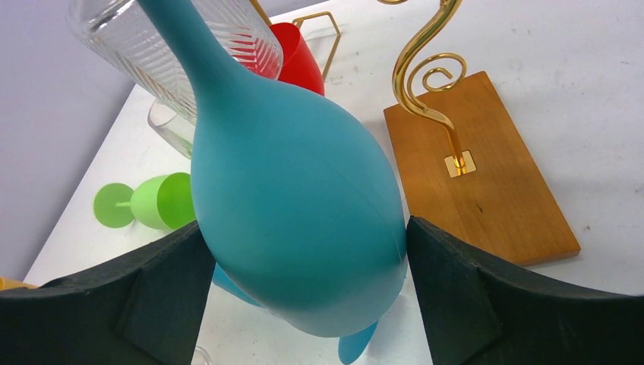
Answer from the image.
Query: Is distance camera to the spot at pixel [218, 204] smaller than 9 inches?
a: No
b: Yes
Result: b
Query: Between the spot at pixel [166, 296] and the spot at pixel [284, 236], how far is it?
a: 1.5 inches
b: 2.5 inches
c: 4.1 inches
Result: a
Query: How far away from the viewer does the spot at pixel [585, 131] sit?
a: 17.6 inches
b: 12.1 inches
Result: b
Query: Hey, which is nearer the camera, the spot at pixel [463, 52] or the spot at pixel [582, 68]?
a: the spot at pixel [463, 52]
b: the spot at pixel [582, 68]
Result: b
Query: Determine whether the spot at pixel [166, 296] is located at a distance greater than 8 inches from the camera.
a: No
b: Yes
Result: a
Query: the spot at pixel [284, 236] further than 5 inches from cam
a: Yes
b: No
Result: b
